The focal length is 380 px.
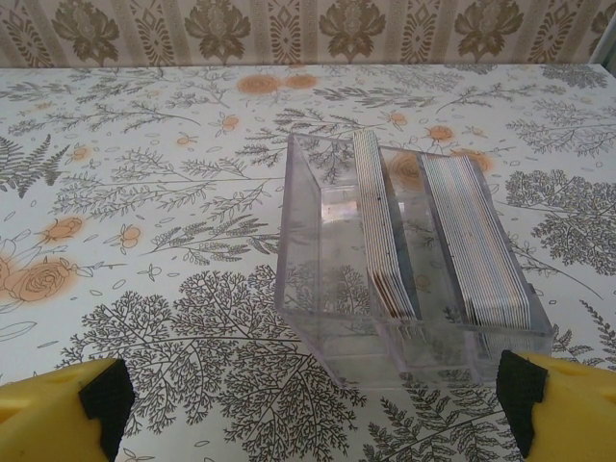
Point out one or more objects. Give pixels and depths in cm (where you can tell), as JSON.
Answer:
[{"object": "clear plastic box", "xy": [318, 260]}, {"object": "credit cards", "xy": [385, 226], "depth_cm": 14.0}]

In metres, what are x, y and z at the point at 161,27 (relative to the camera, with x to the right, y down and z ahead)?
(-0.159, -0.216, 0.395)

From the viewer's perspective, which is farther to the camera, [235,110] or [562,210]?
[235,110]

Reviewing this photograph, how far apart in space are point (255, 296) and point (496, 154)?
0.208 meters

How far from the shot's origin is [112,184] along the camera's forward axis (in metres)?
0.263

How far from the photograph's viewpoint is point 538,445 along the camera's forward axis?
7.9 cm

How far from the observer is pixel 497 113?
31.8 cm

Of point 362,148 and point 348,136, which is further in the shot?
point 348,136

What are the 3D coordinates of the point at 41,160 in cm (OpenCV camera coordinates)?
(-20.5, -5.4, 28.4)

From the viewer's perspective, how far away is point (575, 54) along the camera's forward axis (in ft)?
1.345

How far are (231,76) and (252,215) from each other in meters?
0.194

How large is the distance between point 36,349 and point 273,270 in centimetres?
12.3

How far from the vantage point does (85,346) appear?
18.2 cm

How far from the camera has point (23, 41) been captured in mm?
407

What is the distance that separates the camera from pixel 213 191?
25.7 cm

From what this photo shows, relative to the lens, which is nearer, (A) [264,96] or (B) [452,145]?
(B) [452,145]

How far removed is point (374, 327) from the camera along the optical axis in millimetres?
126

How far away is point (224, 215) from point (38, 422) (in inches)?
7.22
